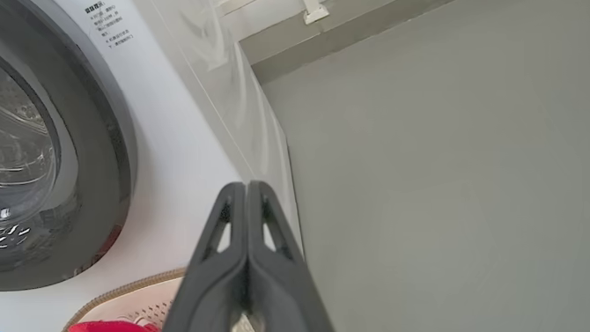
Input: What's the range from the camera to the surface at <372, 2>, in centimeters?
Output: roughly 128.1 cm
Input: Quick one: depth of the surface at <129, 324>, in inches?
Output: roughly 21.5 in
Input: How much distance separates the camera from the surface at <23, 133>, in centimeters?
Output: roughly 51.3 cm
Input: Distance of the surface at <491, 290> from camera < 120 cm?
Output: yes
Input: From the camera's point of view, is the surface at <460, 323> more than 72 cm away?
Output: no
